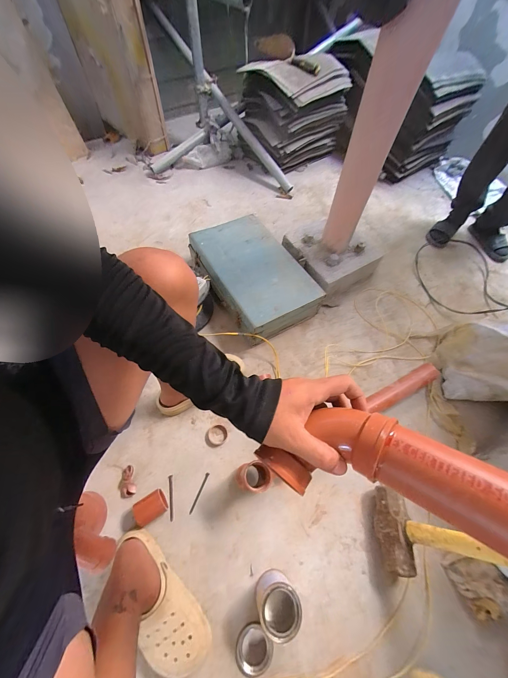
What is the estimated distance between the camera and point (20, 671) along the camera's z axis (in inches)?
10.41

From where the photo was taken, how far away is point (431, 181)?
54.40 inches

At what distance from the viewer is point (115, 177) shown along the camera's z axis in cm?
134.8

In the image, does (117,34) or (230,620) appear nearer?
(230,620)

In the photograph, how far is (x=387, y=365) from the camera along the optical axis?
2.857 feet

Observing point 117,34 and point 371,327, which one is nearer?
point 371,327

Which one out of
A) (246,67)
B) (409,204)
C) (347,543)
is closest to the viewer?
(347,543)

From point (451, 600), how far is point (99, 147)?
230.1 centimetres

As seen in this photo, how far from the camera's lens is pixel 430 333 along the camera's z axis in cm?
95.0

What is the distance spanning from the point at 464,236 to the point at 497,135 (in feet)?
1.241

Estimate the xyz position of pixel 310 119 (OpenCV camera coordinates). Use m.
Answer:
(0.266, -1.029, 1.170)

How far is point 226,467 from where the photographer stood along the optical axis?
69.6 cm

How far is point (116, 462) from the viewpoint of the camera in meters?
0.685

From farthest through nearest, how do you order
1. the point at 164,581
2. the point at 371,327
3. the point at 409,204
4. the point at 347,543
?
1. the point at 409,204
2. the point at 371,327
3. the point at 347,543
4. the point at 164,581

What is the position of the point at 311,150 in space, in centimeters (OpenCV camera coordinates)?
(31.1, -101.6, 135.0)

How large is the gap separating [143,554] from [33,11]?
280.5 cm

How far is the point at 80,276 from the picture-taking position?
26.3cm

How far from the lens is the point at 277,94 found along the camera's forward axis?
41.54 inches

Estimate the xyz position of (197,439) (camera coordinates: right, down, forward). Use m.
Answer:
(-0.164, 0.293, 0.727)

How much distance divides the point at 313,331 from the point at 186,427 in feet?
1.797

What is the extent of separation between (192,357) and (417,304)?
3.523 feet

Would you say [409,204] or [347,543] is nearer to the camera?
[347,543]

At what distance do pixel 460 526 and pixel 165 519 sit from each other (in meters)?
0.661
